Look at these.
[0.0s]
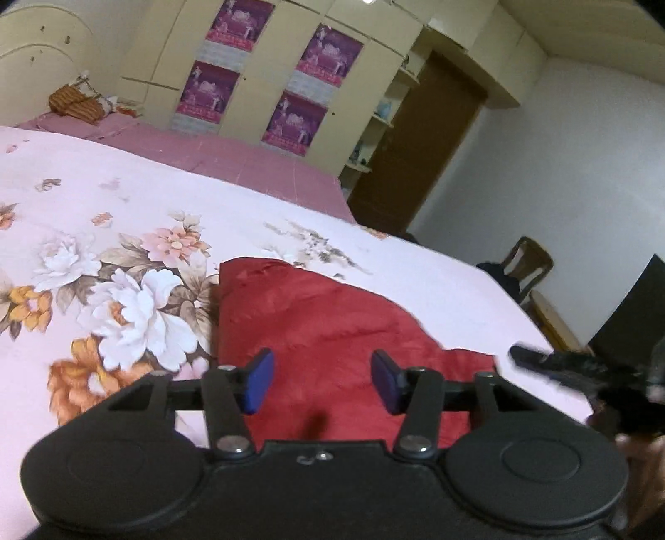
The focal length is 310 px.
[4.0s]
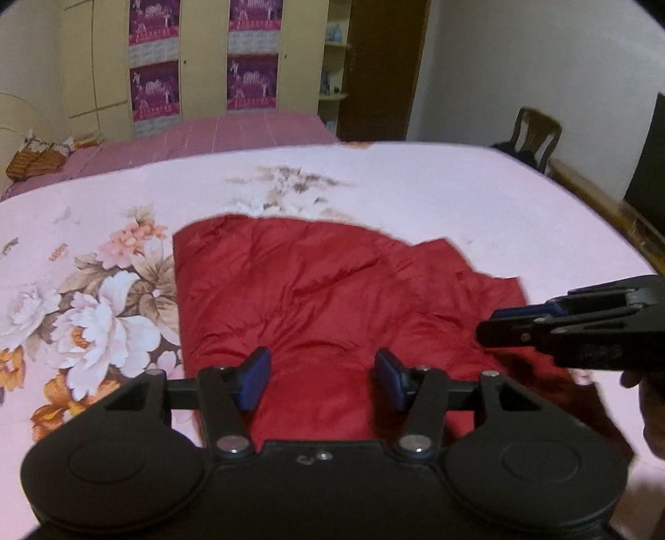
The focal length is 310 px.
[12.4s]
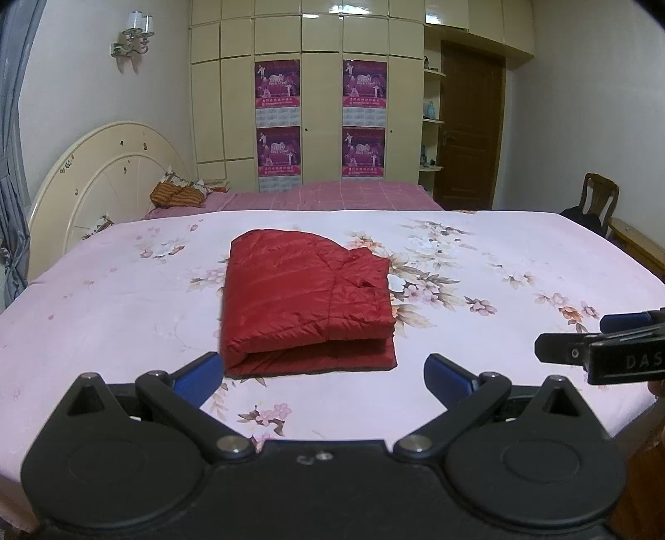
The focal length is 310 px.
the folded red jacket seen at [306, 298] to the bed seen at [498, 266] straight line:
0.5 m
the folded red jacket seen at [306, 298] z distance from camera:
0.4 m
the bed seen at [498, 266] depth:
0.6 m
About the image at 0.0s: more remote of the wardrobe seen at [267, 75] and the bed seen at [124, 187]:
the wardrobe
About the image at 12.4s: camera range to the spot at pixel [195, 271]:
0.6 m
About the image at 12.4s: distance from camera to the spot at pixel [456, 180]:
3.2 m
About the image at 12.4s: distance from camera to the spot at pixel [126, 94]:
1.3 m
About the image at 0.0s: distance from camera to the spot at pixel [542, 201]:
2.0 m
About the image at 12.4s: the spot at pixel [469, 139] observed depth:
3.0 m
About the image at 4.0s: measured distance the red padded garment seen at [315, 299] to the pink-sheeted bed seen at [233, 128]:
1.7 m
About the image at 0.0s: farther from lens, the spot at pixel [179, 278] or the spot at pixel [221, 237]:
the spot at pixel [221, 237]
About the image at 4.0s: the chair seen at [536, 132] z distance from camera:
1.7 m
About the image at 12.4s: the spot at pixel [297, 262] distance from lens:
0.4 m
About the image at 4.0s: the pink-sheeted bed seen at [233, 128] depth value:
1.5 m
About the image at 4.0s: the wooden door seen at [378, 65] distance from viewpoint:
2.5 m
